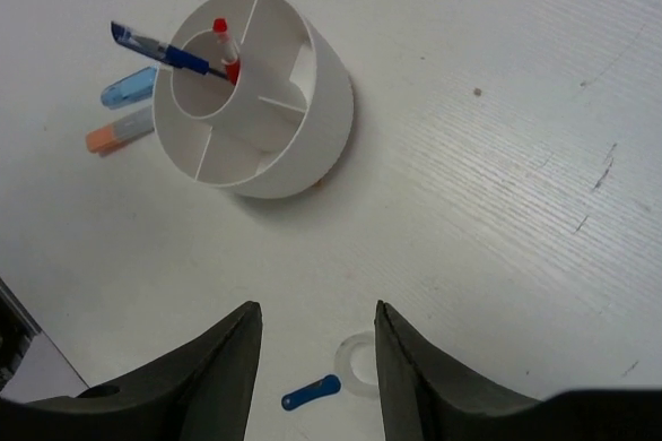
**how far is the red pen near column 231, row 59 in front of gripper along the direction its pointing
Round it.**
Approximately 20 cm.

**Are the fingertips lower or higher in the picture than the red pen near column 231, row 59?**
Lower.

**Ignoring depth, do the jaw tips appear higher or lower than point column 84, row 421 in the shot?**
Higher.

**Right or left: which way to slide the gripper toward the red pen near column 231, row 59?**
left

